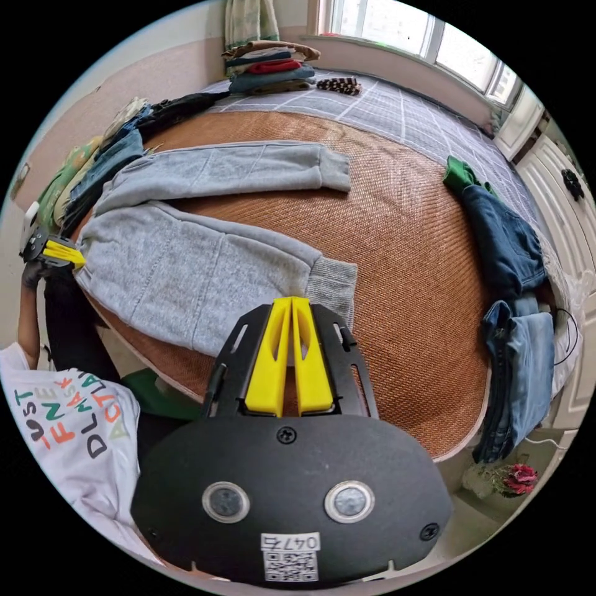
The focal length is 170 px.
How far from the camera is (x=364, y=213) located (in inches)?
12.28

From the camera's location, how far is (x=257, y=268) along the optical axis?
0.264m

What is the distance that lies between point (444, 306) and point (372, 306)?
6.38 inches

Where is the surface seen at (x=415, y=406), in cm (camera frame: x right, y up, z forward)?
(20.0, -18.2, 23.0)

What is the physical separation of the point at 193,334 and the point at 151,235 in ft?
0.792

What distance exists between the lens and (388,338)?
0.836 ft

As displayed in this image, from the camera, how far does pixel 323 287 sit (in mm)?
261

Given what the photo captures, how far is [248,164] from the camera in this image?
1.040ft

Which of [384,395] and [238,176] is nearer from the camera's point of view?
[384,395]

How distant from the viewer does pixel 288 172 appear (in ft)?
1.013

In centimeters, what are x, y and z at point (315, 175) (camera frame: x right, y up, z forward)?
(3.2, 25.9, 30.2)

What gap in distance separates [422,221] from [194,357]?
0.532 m

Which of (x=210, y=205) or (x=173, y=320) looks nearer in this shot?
(x=173, y=320)

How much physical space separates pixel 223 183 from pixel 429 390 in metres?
0.566

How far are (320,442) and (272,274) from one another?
24.1 cm

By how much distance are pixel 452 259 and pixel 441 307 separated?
12.7 cm

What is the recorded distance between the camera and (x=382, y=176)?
1.123ft

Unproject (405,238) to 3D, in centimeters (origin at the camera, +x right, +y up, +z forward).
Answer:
(21.3, 12.8, 30.1)

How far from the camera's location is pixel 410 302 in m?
0.270

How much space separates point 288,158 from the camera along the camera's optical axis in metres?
0.317

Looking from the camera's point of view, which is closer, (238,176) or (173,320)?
(173,320)
